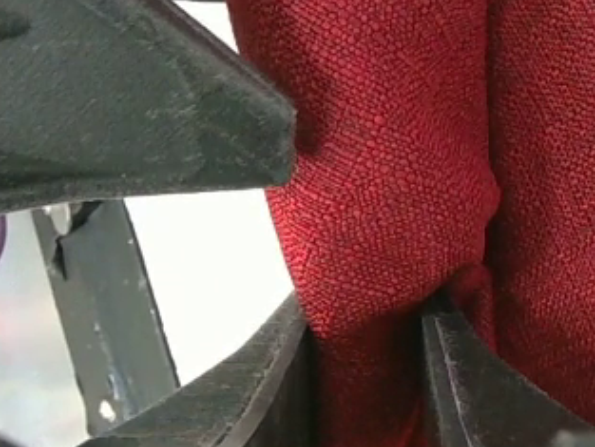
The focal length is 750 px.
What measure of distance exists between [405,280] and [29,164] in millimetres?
56

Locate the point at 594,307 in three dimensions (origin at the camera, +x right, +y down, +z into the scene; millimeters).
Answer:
(49, 14, 118)

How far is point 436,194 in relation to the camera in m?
0.113

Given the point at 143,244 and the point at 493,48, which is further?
the point at 143,244

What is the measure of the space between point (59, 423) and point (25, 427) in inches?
4.11

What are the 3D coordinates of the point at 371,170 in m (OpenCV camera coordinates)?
(0.011, -0.008, 0.109)

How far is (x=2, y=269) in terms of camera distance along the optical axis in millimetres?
522

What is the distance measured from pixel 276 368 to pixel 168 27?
46 millimetres

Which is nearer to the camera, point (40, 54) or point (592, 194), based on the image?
point (40, 54)

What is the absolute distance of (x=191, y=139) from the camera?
3.70 inches

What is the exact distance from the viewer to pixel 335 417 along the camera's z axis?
0.417ft

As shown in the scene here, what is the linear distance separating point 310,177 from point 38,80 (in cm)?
3.9

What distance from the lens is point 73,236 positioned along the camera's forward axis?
379 mm

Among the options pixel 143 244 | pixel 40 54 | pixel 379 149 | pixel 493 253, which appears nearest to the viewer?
pixel 40 54

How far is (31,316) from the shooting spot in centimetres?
48.0

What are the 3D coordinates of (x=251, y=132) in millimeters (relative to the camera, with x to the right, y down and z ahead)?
(-5, -11, 94)

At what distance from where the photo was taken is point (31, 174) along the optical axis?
3.78 inches

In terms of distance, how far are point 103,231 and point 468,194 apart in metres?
0.249

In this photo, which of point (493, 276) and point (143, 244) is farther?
point (143, 244)

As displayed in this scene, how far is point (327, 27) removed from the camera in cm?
10.3

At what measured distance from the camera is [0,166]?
9.5 centimetres

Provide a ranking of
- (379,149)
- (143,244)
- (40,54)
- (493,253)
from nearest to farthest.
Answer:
(40,54), (379,149), (493,253), (143,244)

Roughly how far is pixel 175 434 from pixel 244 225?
0.150 m
